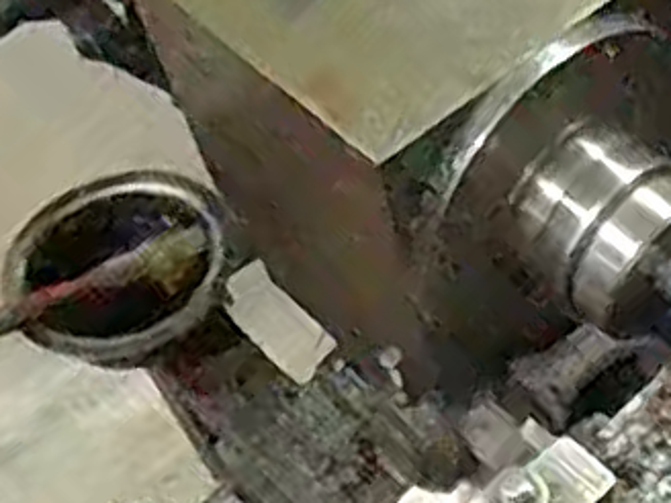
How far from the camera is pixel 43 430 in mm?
1669

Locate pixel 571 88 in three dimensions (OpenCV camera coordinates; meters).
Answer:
(0.087, -0.060, 0.435)

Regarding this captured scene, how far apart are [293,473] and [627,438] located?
1.019 feet

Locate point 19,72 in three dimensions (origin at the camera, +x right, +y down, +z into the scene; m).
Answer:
(-0.431, -0.247, 1.761)

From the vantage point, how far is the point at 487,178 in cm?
43.6

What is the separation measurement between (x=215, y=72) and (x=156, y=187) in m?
0.095

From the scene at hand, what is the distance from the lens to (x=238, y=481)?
0.720 m

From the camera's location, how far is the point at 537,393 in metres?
0.563

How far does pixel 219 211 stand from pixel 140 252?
54 millimetres

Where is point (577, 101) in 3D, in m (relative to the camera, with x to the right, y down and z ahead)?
(0.090, -0.056, 0.440)

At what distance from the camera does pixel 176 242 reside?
766 mm

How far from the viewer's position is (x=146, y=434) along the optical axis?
166.4 cm

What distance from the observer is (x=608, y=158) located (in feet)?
1.476

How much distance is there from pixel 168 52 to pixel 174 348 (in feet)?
0.566

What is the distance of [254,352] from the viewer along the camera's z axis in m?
0.743

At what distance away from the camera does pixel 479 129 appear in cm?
42.9

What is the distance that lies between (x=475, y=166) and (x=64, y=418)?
1331mm
